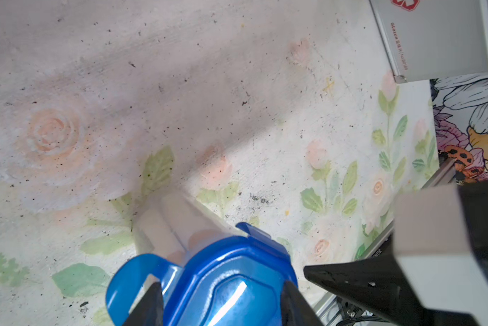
Input: The silver metal case near (436, 18): how do the jaws need to move on all three axes to get there?
Output: Looks like 27.3 centimetres right, 10.4 centimetres up and 28.9 centimetres forward.
